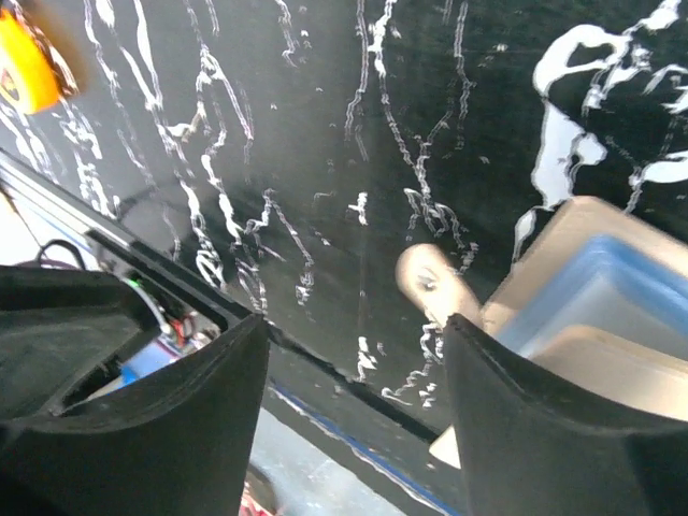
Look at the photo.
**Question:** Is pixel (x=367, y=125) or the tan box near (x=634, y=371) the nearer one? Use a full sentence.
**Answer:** In the depth comparison of pixel (x=367, y=125) and the tan box near (x=634, y=371), the closer one is the tan box near (x=634, y=371).

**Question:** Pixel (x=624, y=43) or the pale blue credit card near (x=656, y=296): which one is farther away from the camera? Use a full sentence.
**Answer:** Between pixel (x=624, y=43) and the pale blue credit card near (x=656, y=296), the one lying at greater depth is the pale blue credit card near (x=656, y=296).

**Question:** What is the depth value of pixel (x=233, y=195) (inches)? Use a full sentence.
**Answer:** The distance from the camera to pixel (x=233, y=195) is 9.9 inches.

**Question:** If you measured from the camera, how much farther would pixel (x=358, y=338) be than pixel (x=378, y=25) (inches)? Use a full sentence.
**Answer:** Taking pixel (x=378, y=25) as the reference, pixel (x=358, y=338) is farther away by 4.5 inches.

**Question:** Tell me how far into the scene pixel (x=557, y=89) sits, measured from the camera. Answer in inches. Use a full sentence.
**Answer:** Pixel (x=557, y=89) lies at roughly 4.7 inches from the camera.

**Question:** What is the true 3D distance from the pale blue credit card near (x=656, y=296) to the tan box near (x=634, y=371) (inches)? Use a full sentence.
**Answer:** The direct distance between the pale blue credit card near (x=656, y=296) and the tan box near (x=634, y=371) works out to 0.9 inches.

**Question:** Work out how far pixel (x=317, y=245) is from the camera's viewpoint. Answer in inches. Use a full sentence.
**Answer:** From where the picture was taken, pixel (x=317, y=245) is about 9.0 inches away.

